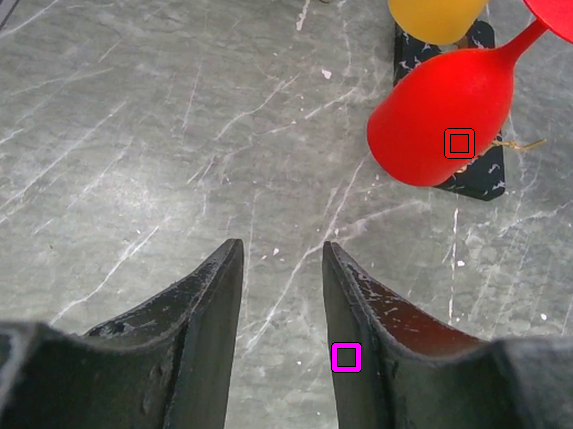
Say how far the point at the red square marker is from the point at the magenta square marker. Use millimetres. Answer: 232 mm
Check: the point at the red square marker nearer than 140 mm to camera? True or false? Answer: false
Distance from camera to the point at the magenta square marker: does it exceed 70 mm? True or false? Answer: true
